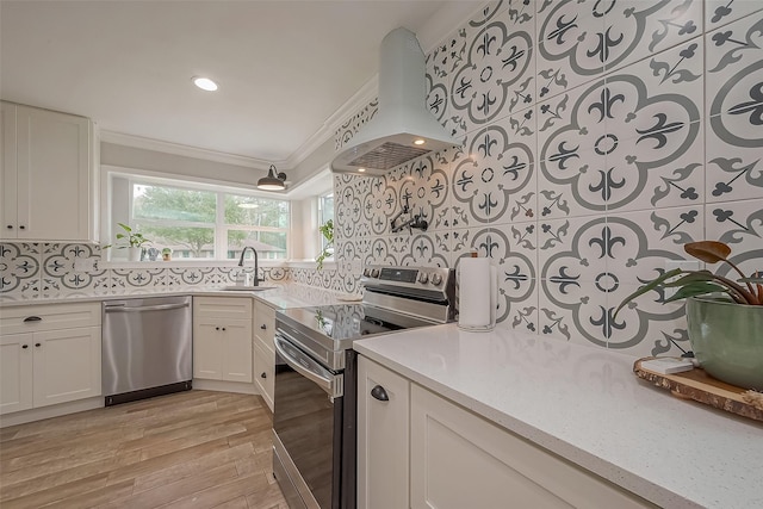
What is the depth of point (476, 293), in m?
1.194
